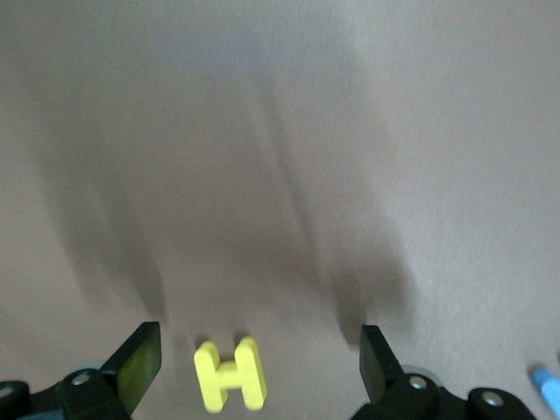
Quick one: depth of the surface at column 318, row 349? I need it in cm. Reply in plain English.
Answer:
From the look of it, the surface at column 318, row 349 is 15.7 cm from the camera.
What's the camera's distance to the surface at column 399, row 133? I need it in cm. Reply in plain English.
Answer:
From where the picture was taken, the surface at column 399, row 133 is about 13.8 cm away.
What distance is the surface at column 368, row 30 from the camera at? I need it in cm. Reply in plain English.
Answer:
The camera depth at the surface at column 368, row 30 is 13.5 cm.
